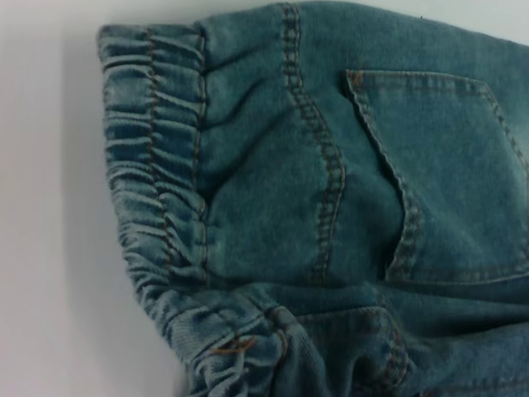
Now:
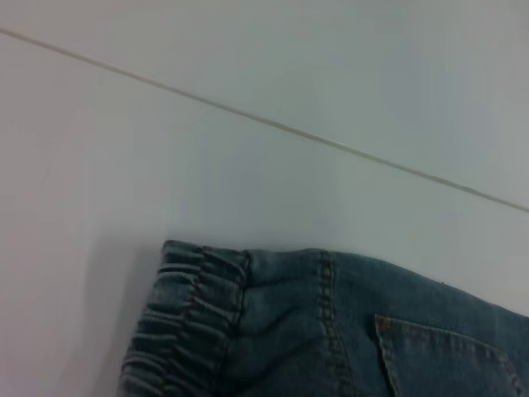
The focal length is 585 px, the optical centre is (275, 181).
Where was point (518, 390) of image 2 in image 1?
[500, 118]
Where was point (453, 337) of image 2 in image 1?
[430, 78]
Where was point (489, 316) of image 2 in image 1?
[469, 49]
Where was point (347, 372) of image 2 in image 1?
[322, 132]
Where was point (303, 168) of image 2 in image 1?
out of view
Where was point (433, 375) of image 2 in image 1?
[412, 119]
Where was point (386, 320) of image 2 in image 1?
[359, 74]
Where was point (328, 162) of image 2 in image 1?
out of view
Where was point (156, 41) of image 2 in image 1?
out of view
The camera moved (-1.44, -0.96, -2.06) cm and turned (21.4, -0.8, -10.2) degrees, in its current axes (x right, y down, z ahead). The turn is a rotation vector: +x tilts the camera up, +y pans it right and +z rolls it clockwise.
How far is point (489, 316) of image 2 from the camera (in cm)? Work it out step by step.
In image 1: (469, 49)
Lens distortion: small
With the camera's turn undone = (469, 49) rotated by (-21.4, 0.8, 10.2) degrees = (478, 307)
Parallax in x = 478 - 489 = -11 px
Pixels from centre = 478 - 275 = 203 px
Depth = (focal length · move right - pixels from centre · move ahead) / parallax = (585 · (-1.44) - 203 · (-2.06)) / (-11) = (-842.4 - (-418.18)) / (-11) = -424.22 / (-11) = 38.6 cm
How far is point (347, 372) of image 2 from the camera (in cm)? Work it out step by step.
In image 1: (322, 132)
Lens distortion: small
With the camera's turn undone = (322, 132) rotated by (-21.4, 0.8, 10.2) degrees = (321, 365)
Parallax in x = 321 - 347 = -26 px
Pixels from centre = 321 - 275 = 46 px
Depth = (focal length · move right - pixels from centre · move ahead) / parallax = (585 · (-1.44) - 46 · (-2.06)) / (-26) = (-842.4 - (-94.76)) / (-26) = -747.64 / (-26) = 28.8 cm
